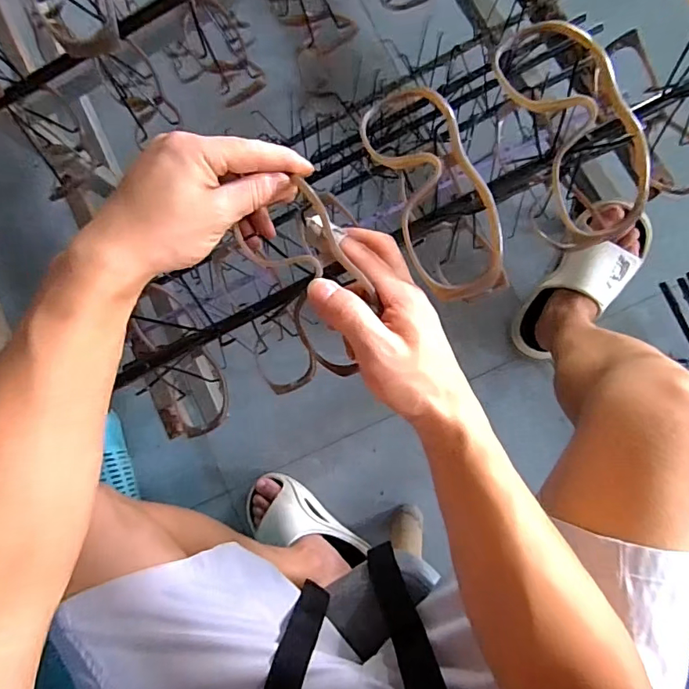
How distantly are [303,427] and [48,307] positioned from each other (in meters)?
0.55

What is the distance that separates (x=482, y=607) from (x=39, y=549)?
0.847 ft

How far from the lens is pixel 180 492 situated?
2.601 ft

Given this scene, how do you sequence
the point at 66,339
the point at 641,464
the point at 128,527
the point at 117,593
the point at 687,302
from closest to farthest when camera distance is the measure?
the point at 66,339, the point at 641,464, the point at 117,593, the point at 128,527, the point at 687,302

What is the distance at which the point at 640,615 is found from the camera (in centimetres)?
32.2

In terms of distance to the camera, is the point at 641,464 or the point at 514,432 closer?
the point at 641,464

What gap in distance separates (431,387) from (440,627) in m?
0.26

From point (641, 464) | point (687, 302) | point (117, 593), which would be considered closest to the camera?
point (641, 464)

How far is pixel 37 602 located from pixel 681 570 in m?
0.39

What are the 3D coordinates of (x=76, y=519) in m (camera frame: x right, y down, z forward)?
(-0.150, 0.098, 0.274)

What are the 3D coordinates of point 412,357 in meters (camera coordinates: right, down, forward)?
(0.039, 0.007, 0.279)

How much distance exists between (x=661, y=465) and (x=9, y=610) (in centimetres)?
38.5

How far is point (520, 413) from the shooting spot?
0.76m

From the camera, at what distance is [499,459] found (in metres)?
0.30

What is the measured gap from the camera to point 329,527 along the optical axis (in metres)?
0.73

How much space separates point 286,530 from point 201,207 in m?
0.55

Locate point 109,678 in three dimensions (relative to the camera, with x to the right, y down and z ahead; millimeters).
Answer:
(-199, 282, 413)

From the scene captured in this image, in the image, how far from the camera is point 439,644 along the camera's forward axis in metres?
0.41

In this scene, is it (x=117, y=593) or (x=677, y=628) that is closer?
(x=677, y=628)

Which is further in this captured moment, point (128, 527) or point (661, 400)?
point (128, 527)

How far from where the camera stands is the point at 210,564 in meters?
0.49

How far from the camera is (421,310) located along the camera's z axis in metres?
0.29

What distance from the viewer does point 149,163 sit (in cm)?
26.6
